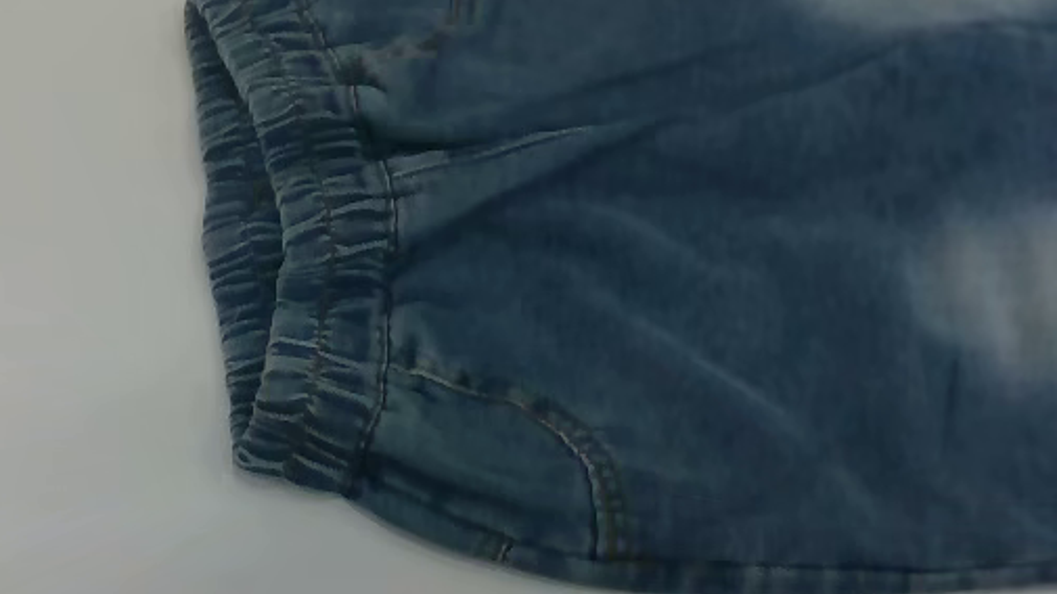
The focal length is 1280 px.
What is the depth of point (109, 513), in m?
0.45
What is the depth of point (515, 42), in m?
0.51
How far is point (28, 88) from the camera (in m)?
0.54
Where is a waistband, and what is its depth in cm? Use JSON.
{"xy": [296, 241], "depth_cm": 46.8}
